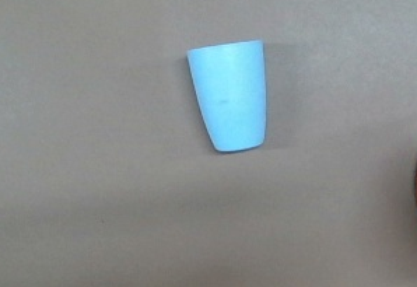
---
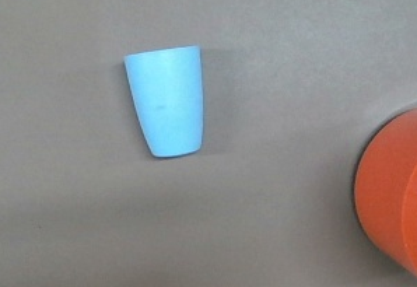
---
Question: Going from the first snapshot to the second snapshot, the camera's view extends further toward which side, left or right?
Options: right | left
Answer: right

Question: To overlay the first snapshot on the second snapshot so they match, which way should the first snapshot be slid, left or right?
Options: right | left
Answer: left

